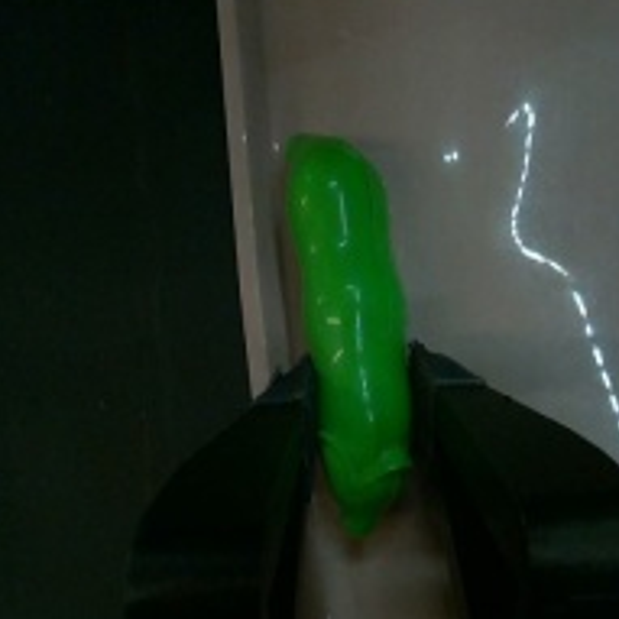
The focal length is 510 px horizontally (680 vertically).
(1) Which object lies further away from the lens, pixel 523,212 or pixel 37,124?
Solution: pixel 37,124
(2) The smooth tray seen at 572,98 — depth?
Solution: 149 millimeters
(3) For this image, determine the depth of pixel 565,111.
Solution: 149 millimeters
